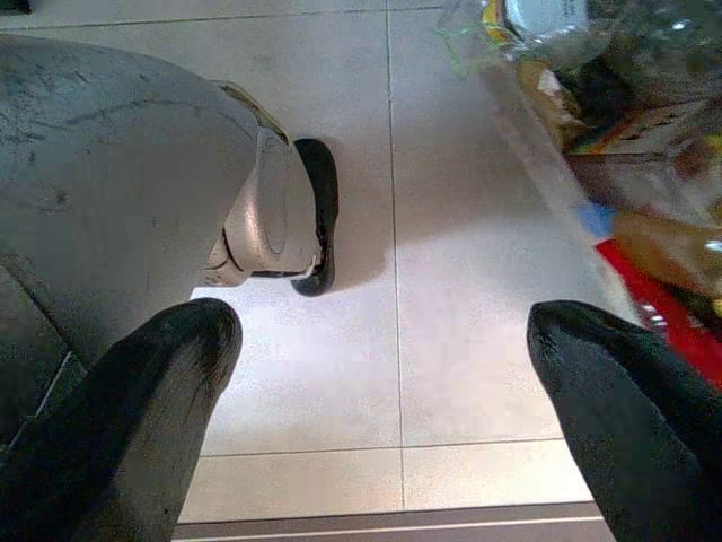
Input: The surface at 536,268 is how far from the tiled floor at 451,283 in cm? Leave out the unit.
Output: 11.6
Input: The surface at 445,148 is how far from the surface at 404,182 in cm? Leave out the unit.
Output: 6.8
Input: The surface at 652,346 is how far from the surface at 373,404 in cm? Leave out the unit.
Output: 61.5
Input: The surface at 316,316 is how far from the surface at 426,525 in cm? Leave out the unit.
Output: 33.7
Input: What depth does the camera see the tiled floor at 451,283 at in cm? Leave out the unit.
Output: 62.1
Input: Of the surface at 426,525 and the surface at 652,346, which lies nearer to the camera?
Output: surface at 652,346
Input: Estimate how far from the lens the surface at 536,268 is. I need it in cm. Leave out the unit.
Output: 61.5
